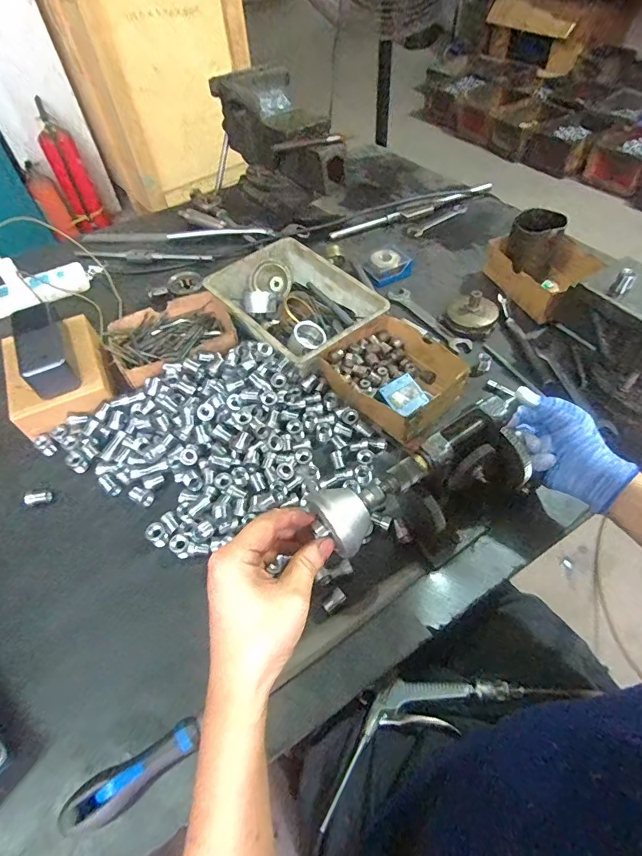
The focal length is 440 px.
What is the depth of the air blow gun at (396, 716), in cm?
49.2
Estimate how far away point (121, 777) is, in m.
0.34
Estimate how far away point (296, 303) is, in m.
0.64
